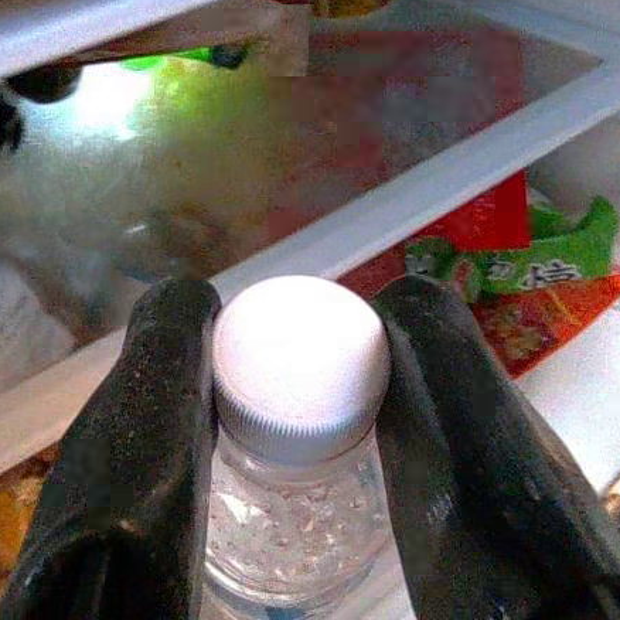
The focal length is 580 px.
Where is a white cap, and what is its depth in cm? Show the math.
Position in the image: (300, 357)
Opposite edges: (301, 276), (301, 463)
Apparent span = 463 - 276 = 187 px
Physical span: about 2.8 cm
Depth = focal length * physical span / apparent span = 580 * 2.8 / 187 = 8.7 cm
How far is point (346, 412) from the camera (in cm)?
7.9
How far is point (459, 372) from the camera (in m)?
0.070
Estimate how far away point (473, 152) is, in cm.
34.2
